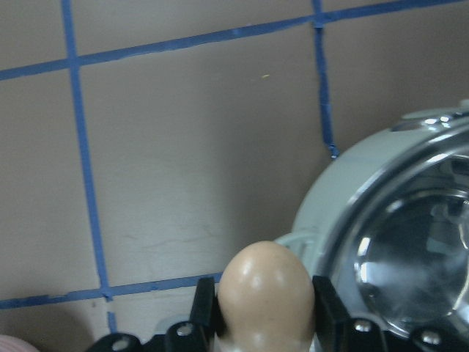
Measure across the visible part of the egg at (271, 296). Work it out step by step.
Physical span ≈ 4.0 cm
Edge pixels: (218, 296), (314, 296)
Span in the image = 314 − 218 = 96 px
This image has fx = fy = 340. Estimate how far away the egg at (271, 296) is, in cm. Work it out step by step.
Distance from the camera = focal length × physical span / span in the image = 340 × 4.0 / 96 = 14.2 cm
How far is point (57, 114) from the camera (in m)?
0.340
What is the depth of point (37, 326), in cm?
35.6
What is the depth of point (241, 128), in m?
0.326
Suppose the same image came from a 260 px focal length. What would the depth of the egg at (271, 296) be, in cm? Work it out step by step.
Distance from the camera = focal length × physical span / span in the image = 260 × 4.0 / 96 = 10.8 cm
